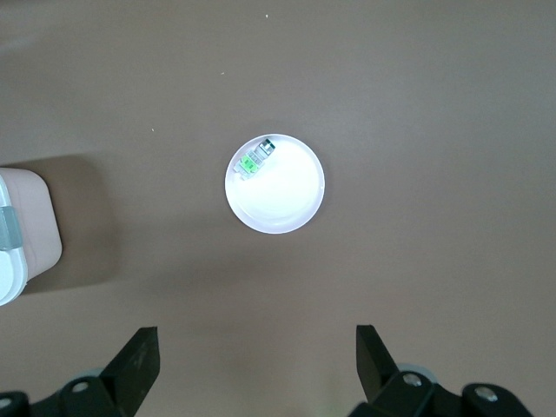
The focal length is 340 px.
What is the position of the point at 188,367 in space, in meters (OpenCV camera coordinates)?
(-0.188, 0.325, 0.692)

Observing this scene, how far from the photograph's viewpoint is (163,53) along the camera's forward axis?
61.2 centimetres

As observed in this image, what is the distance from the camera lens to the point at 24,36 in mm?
611

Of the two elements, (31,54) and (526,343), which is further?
(526,343)

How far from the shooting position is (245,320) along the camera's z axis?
0.677m

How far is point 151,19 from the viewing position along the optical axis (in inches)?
23.79

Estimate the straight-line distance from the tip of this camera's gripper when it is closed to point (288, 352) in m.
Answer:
0.571

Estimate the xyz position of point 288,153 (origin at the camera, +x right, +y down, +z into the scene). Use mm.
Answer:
(17, -106, 630)

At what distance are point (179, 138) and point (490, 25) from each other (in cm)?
60.2

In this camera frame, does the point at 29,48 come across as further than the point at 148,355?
Yes

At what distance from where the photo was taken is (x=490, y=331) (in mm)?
674

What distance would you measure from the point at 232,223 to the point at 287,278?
15.2 centimetres

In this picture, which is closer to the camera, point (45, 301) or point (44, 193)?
point (44, 193)

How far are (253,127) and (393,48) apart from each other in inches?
11.54

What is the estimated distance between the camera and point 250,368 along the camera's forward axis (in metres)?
0.691

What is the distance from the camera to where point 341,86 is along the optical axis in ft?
2.021

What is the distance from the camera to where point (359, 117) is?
0.623 m

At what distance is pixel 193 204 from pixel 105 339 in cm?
33.9

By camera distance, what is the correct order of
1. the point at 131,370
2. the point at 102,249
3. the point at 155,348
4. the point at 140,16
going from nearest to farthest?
the point at 131,370 → the point at 155,348 → the point at 140,16 → the point at 102,249

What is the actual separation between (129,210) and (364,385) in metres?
0.614

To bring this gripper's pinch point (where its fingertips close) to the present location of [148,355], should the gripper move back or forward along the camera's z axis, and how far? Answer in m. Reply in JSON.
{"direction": "back", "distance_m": 0.026}

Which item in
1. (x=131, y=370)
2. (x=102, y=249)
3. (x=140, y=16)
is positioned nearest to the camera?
(x=131, y=370)

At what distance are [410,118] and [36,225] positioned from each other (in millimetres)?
694

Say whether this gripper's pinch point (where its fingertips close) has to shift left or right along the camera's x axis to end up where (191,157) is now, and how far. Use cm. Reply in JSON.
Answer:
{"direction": "left", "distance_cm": 15.6}

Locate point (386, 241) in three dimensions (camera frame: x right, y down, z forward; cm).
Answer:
(20.6, 6.2, 65.2)

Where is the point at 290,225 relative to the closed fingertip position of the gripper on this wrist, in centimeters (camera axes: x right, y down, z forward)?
(3.1, -3.0, 47.6)

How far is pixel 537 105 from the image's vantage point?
0.615 m
